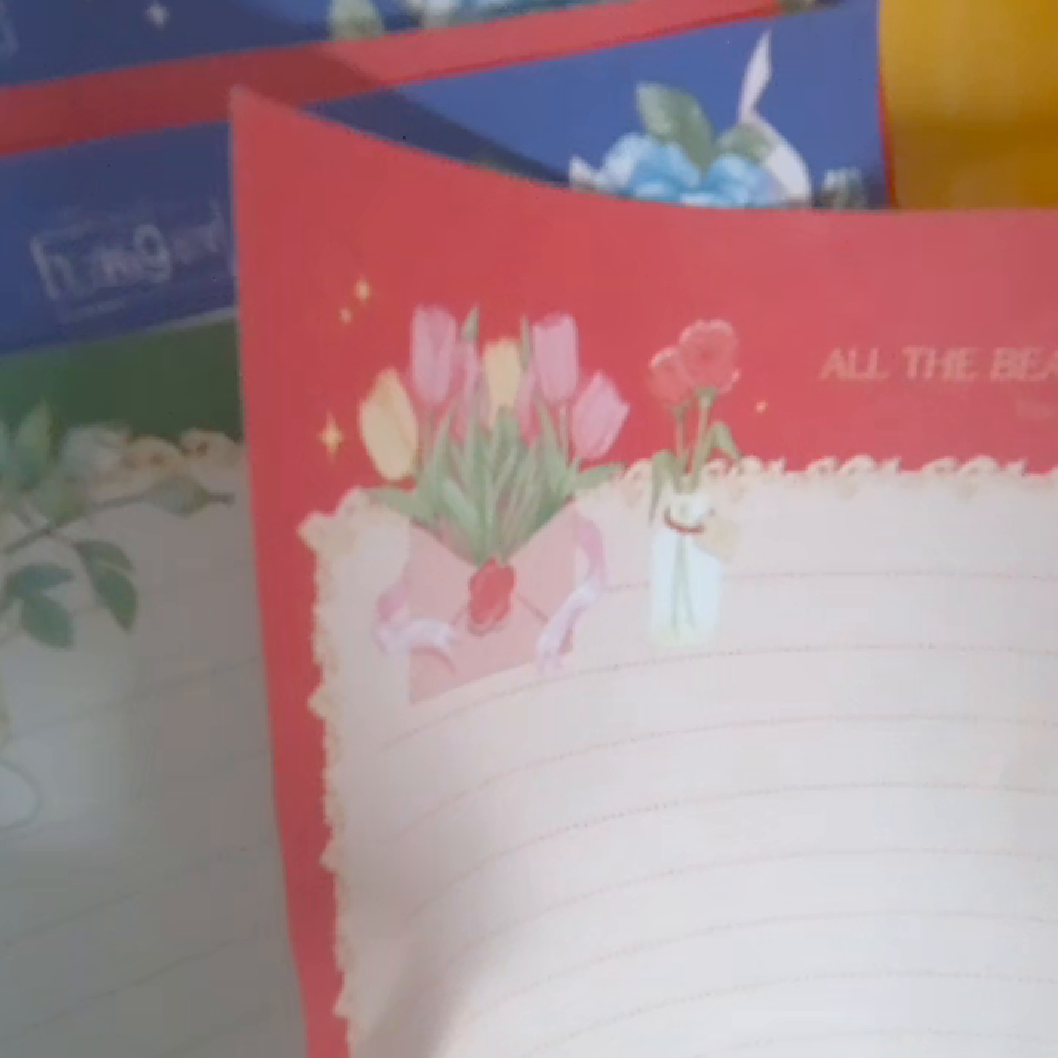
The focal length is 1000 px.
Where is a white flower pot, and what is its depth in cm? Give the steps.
Position in the image: (689, 572)
Endpoints: (686, 491), (686, 646)
Apparent size = 646 − 491 = 155 px
True size ≈ 1.7 cm
Distance from the camera = focal length × true size ÷ apparent size = 1000 × 1.7 ÷ 155 = 11.0 cm
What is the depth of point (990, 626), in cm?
12.5
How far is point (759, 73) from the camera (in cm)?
11.1
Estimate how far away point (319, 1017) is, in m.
0.114
